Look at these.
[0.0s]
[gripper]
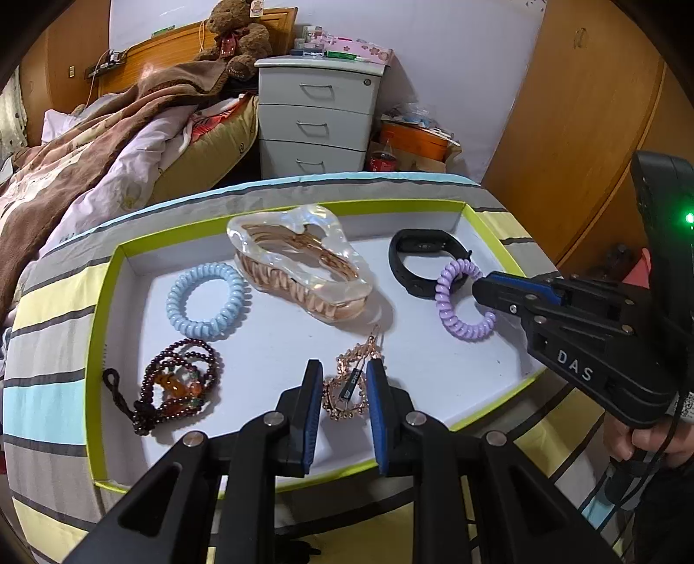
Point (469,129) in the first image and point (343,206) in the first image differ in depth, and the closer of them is point (343,206) in the first image.
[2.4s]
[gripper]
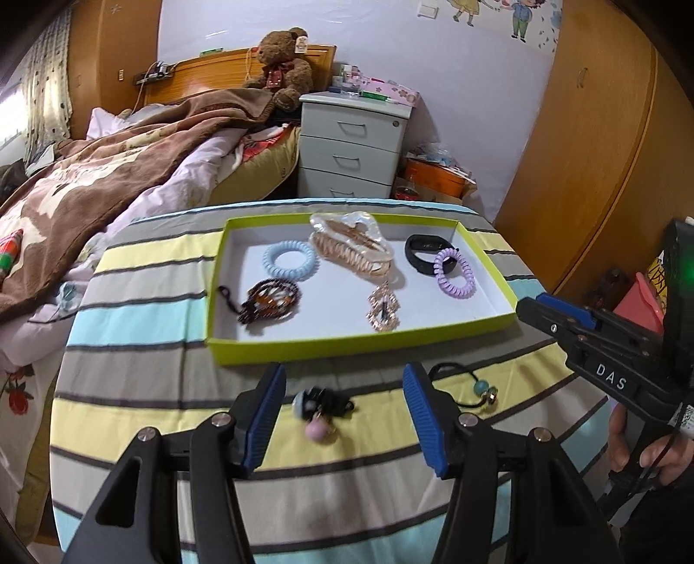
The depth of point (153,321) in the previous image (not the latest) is 13.7 centimeters.
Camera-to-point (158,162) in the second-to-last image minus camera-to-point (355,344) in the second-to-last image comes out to 29.1 centimeters.
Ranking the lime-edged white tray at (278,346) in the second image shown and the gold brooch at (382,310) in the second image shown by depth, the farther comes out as the gold brooch.
